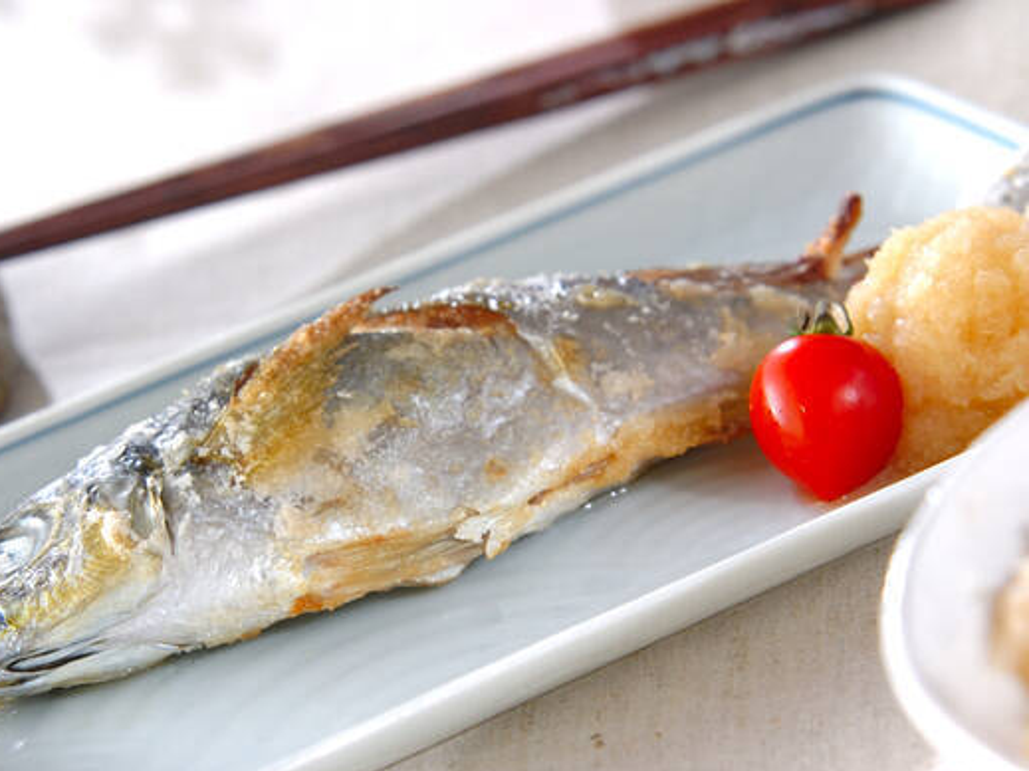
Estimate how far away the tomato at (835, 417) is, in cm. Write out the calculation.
Edges: (826, 332), (826, 503)
True size ≈ 3.1 cm
Apparent size = 503 - 332 = 171 px
Focal length ≈ 4520 px
Distance from the camera = focal length × true size / apparent size = 4520 × 3.1 / 171 = 81.9 cm
